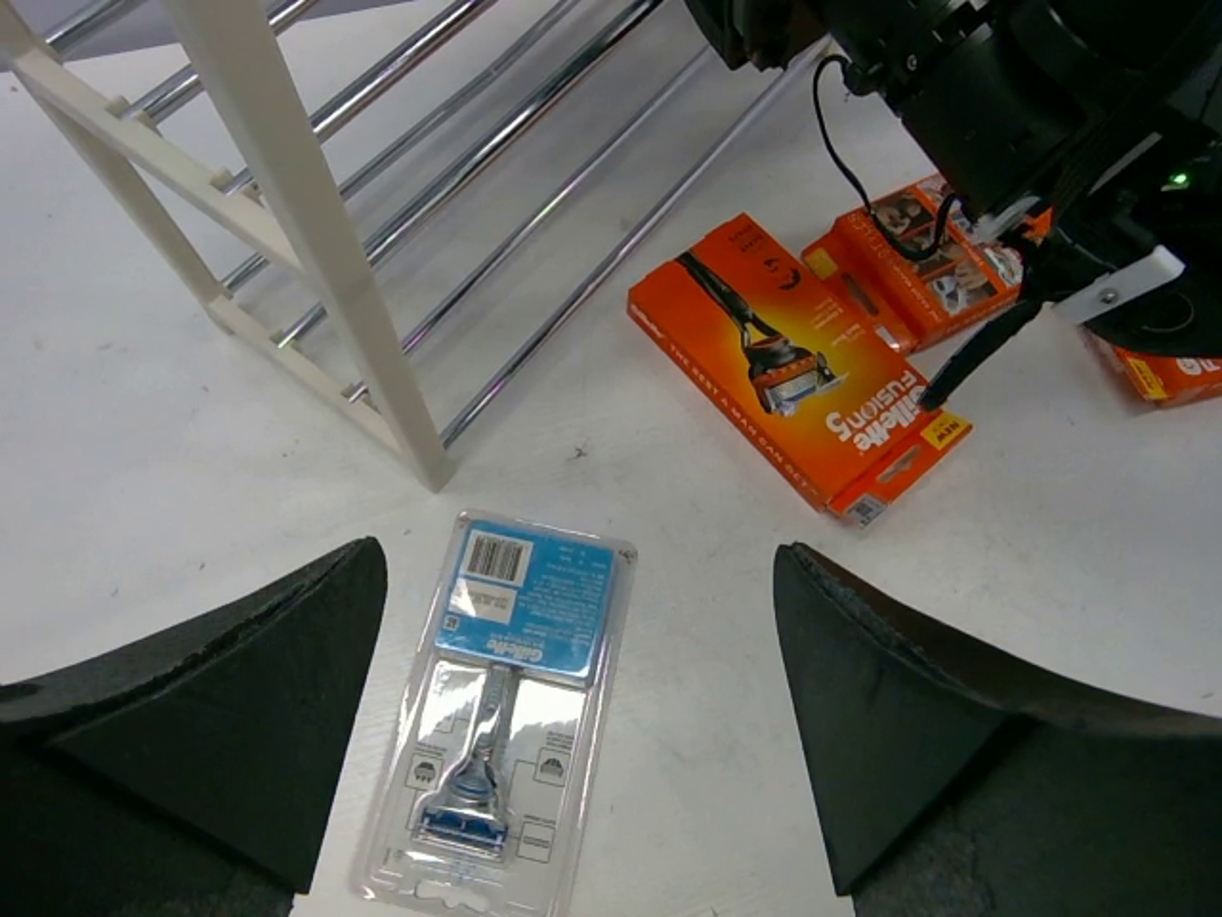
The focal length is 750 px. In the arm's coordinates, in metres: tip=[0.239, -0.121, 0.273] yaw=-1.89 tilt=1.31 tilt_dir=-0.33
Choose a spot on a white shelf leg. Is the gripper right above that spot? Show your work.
White shelf leg: pixel (231, 46)
Where the gripper would land: (581, 707)
Gap right in the picture ≈ -0.082 m
Gap up in the picture ≈ 0.110 m
Picture right, in the arm's axes = (cos(yaw), sin(yaw)) = (cos(-1.89), sin(-1.89)) = (-0.314, -0.949)
Picture up, in the arm's axes = (-sin(yaw), cos(yaw)) = (0.949, -0.314)
Move = gap right × picture right + gap up × picture up = -0.082 × (-0.314, -0.949) + 0.110 × (0.949, -0.314) = (0.130, 0.043) m
Target = tip + move = (0.239, -0.121) + (0.130, 0.043) = (0.369, -0.078) m
Length of the move = √(0.130² + 0.043²) = 0.137 m
Lined up (within 0.02 m)? 0.137 ≥ 0.02, so no
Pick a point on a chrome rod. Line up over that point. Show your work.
Chrome rod: pixel (493, 386)
Where the gripper would land: (581, 707)
Gap right in the picture ≈ -0.057 m
Gap up in the picture ≈ 0.182 m
Picture right, in the arm's axes = (cos(yaw), sin(yaw)) = (cos(-1.89), sin(-1.89)) = (-0.314, -0.949)
Picture up, in the arm's axes = (-sin(yaw), cos(yaw)) = (0.949, -0.314)
Move = gap right × picture right + gap up × picture up = -0.057 × (-0.314, -0.949) + 0.182 × (0.949, -0.314) = (0.191, -0.003) m
Target = tip + move = (0.239, -0.121) + (0.191, -0.003) = (0.430, -0.124) m
Length of the move = √(0.191² + (-0.003)²) = 0.191 m
Lined up before moving (within 0.02 m)? 0.191 ≥ 0.02, so no
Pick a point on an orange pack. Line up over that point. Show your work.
Orange pack: pixel (791, 363)
Where the gripper would land: (581, 707)
Gap right in the picture ≈ 0.118 m
Gap up in the picture ≈ 0.192 m
Picture right, in the arm's axes = (cos(yaw), sin(yaw)) = (cos(-1.89), sin(-1.89)) = (-0.314, -0.949)
Picture up, in the arm's axes = (-sin(yaw), cos(yaw)) = (0.949, -0.314)
Move = gap right × picture right + gap up × picture up = 0.118 × (-0.314, -0.949) + 0.192 × (0.949, -0.314) = (0.145, -0.172) m
Target = tip + move = (0.239, -0.121) + (0.145, -0.172) = (0.384, -0.293) m
Length of the move = √(0.145² + (-0.172)²) = 0.225 m
Lined up before moving (within 0.02 m)? 0.225 ≥ 0.02, so no
